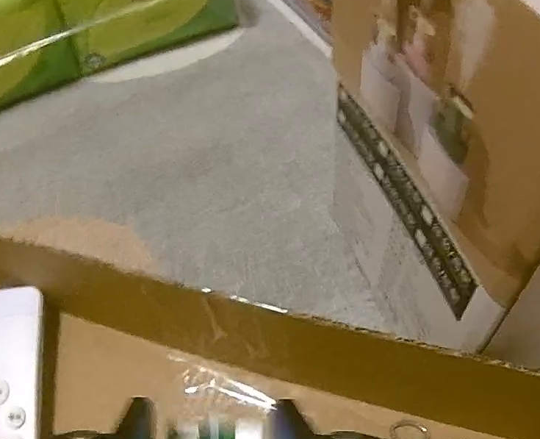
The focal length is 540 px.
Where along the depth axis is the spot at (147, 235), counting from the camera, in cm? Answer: 29.1 centimeters
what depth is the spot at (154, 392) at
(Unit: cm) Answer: 23.2 centimeters
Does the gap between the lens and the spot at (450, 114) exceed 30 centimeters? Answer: no
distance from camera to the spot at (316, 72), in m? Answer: 0.373 meters
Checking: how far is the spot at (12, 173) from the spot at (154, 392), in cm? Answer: 18.4 centimeters
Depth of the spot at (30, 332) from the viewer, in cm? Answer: 22.9 centimeters
